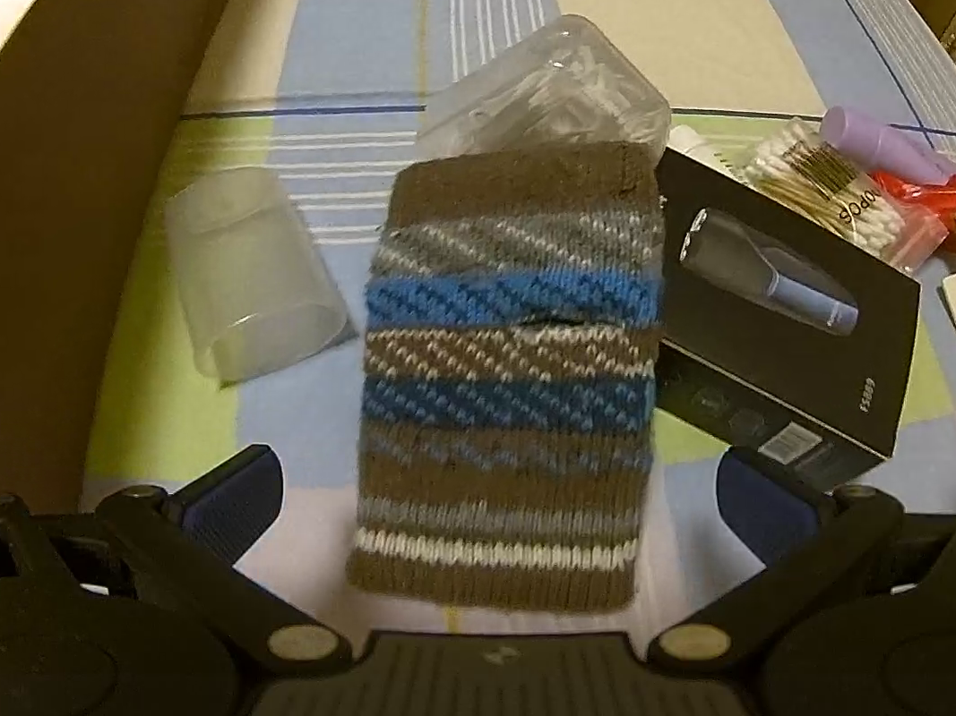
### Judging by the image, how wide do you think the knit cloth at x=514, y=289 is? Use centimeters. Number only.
8.6

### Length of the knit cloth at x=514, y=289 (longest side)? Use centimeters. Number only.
13.8

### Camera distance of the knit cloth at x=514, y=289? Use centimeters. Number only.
19.2

